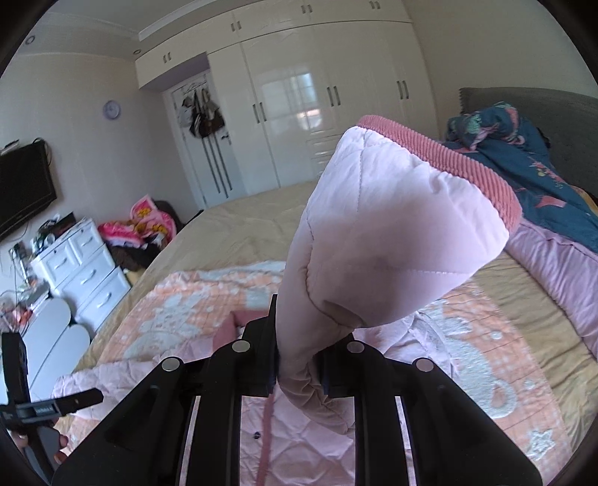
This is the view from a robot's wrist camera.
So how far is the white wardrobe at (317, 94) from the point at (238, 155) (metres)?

1.11m

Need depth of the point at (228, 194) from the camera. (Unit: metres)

3.17m

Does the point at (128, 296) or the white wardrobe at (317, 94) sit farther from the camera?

The white wardrobe at (317, 94)

